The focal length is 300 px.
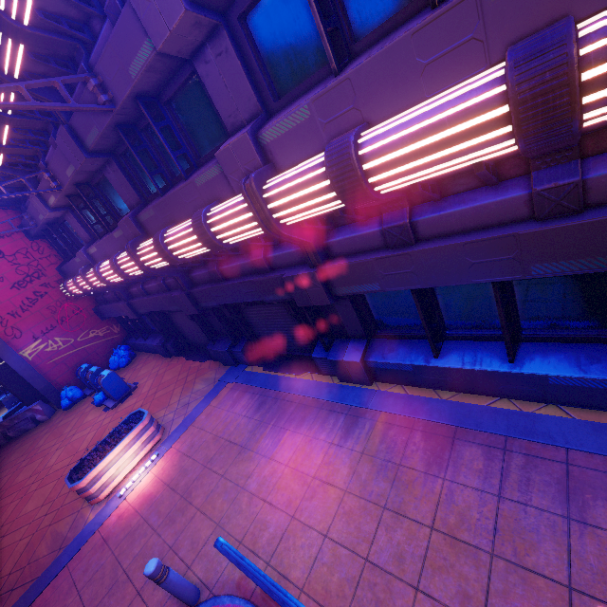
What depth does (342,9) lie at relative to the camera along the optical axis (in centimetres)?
367

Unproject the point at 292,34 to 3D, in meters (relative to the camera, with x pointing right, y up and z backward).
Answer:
(-0.15, 3.70, -4.18)

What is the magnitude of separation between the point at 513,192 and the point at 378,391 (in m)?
4.39

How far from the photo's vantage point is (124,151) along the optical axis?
24.7 feet

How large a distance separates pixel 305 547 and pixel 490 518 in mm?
2644

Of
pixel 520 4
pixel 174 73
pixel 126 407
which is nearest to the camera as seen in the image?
pixel 520 4

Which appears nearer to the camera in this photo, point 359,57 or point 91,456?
point 359,57

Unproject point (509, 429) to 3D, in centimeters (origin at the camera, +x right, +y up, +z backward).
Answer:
(318, -194, -468)

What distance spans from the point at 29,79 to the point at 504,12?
866 centimetres

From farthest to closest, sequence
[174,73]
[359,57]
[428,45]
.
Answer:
[174,73] > [359,57] > [428,45]

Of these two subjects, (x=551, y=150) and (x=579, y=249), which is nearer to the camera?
(x=551, y=150)

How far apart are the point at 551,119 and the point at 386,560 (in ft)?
17.1

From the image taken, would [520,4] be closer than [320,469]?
Yes

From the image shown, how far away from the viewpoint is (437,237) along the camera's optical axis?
14.4 ft

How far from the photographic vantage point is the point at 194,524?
5801 mm

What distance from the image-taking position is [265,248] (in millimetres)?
6641

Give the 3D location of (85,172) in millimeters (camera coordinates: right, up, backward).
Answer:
(-6018, 3632, -8391)

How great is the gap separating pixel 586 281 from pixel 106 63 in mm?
8332

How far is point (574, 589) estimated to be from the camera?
3133mm

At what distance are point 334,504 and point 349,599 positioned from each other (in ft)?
3.93

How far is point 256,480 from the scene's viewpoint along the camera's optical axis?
602cm

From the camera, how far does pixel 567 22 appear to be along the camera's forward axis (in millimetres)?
2193

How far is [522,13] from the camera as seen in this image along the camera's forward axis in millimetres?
2564
